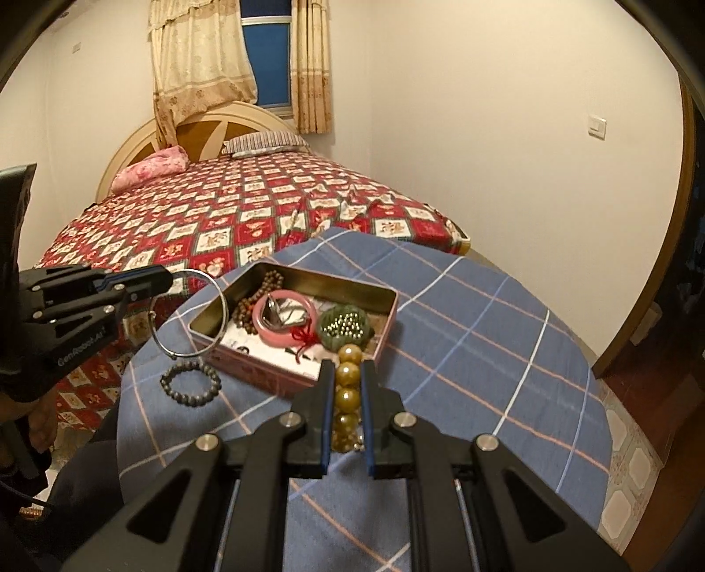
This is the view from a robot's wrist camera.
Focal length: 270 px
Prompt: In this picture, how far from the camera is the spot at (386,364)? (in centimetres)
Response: It's 28 cm away.

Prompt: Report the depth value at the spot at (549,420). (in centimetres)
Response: Roughly 20 cm from the viewpoint.

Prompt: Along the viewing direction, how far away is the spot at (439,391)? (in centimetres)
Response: 25 cm from the camera.

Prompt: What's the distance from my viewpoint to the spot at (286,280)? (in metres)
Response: Roughly 0.37 m.

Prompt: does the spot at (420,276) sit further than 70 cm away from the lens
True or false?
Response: false

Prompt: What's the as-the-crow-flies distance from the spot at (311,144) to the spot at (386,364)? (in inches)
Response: Looks like 93 in.

